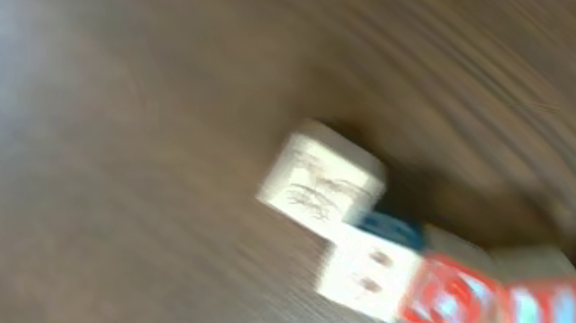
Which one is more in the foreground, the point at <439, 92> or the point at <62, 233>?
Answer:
the point at <439, 92>
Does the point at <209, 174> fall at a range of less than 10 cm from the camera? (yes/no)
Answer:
no
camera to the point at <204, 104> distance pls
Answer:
approx. 22.4 cm
